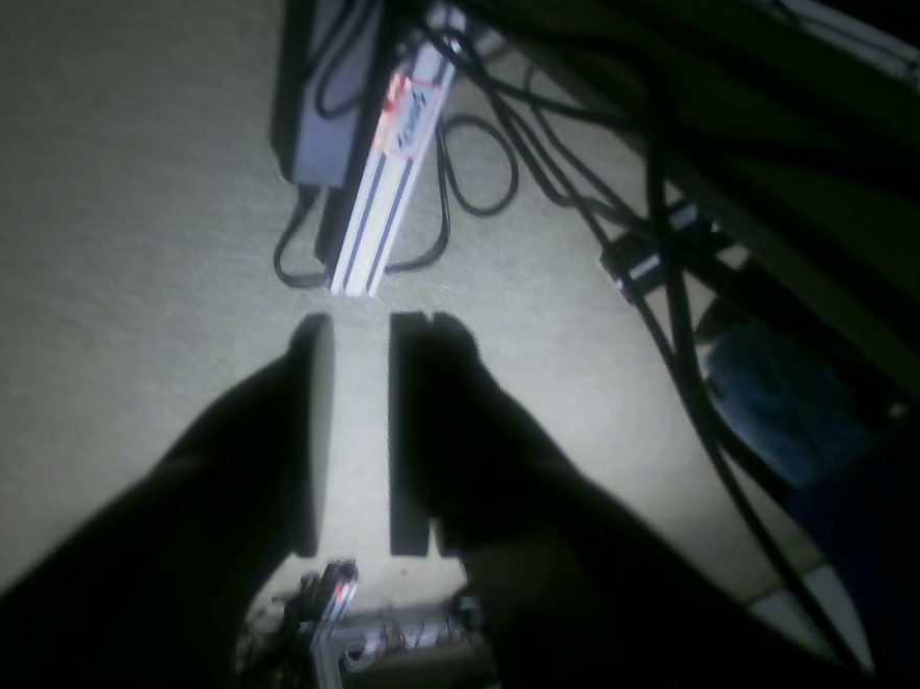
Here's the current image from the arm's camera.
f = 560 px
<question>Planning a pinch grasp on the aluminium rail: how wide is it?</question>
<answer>2.1 inches</answer>
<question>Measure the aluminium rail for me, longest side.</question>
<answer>10.8 inches</answer>
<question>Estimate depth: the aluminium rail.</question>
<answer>22.7 inches</answer>
